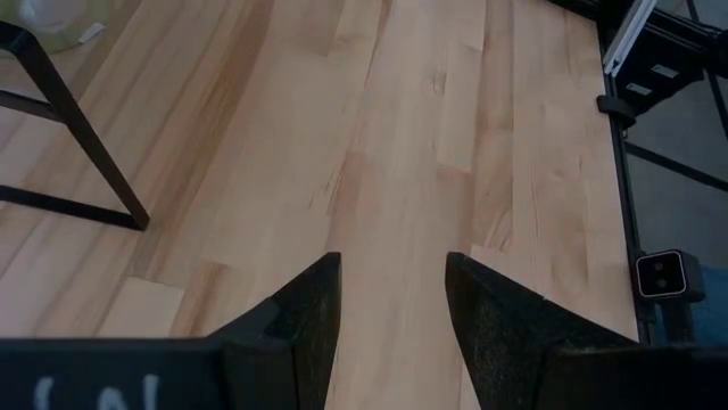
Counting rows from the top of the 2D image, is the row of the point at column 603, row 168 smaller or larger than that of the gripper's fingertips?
The row number is smaller for the point at column 603, row 168.

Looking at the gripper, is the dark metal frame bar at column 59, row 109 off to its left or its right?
Left, that's it.

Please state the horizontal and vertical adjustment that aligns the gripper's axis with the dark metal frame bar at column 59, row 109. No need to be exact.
Shift 0.14 m to the left and 0.04 m up.

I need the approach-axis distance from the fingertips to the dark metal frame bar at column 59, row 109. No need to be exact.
0.07 m ahead.

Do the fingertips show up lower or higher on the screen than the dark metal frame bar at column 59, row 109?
In the photo, the fingertips appear lower than the dark metal frame bar at column 59, row 109.

